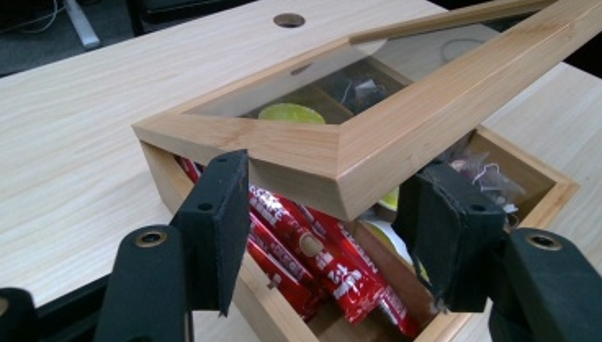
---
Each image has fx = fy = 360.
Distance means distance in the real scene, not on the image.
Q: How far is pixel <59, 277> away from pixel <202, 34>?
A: 36.7 cm
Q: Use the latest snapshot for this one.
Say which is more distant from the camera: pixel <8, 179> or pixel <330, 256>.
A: pixel <8, 179>
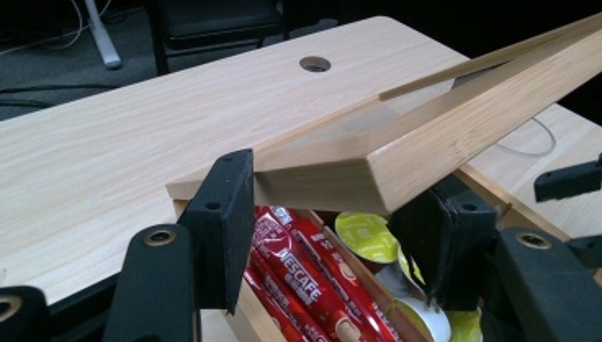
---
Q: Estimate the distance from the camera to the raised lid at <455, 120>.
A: 8.3 cm
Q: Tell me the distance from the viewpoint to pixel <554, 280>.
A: 5.5 cm
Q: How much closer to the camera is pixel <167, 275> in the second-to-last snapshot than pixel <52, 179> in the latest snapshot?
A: 29.8 cm
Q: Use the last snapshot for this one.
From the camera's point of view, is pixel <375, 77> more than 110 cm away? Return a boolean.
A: false
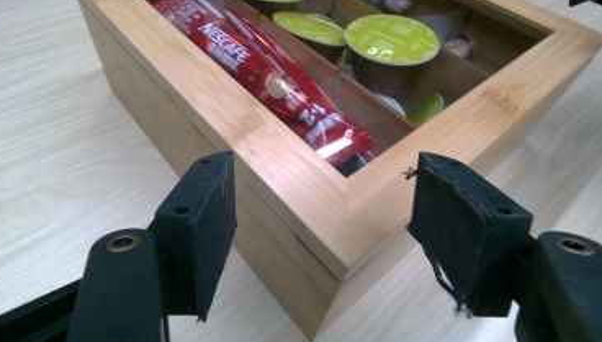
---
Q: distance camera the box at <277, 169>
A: 12.5 cm
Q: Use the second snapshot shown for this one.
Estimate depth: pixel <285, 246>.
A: 23.4 cm
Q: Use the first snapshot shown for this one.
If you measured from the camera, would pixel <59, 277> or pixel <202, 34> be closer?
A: pixel <59, 277>
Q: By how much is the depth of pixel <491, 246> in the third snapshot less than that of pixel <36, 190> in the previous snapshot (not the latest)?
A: 27.4 cm
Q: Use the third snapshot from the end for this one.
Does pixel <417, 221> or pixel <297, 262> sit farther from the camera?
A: pixel <297, 262>
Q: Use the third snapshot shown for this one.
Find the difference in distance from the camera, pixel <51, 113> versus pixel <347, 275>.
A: 13.6 cm
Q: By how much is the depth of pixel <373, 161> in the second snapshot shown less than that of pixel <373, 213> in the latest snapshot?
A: 4.7 cm
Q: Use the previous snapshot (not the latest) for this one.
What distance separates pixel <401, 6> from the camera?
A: 138.1 cm
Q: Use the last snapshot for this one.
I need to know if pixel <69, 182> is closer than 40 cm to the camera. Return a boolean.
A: true
